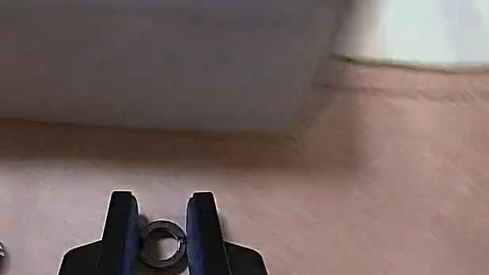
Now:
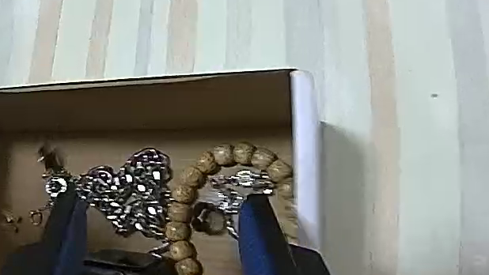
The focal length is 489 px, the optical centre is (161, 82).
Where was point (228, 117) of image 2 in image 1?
out of view
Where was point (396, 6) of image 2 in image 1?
out of view
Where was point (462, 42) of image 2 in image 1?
out of view
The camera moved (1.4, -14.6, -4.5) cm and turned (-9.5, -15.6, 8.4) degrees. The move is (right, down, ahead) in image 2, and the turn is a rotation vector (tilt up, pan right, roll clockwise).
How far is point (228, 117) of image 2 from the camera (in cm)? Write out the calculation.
Match in image 1: out of view, so can't triangulate
Estimated depth ≈ 19.6 cm
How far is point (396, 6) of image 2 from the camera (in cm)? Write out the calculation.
Match in image 1: out of view, so can't triangulate
Estimated depth ≈ 20.6 cm
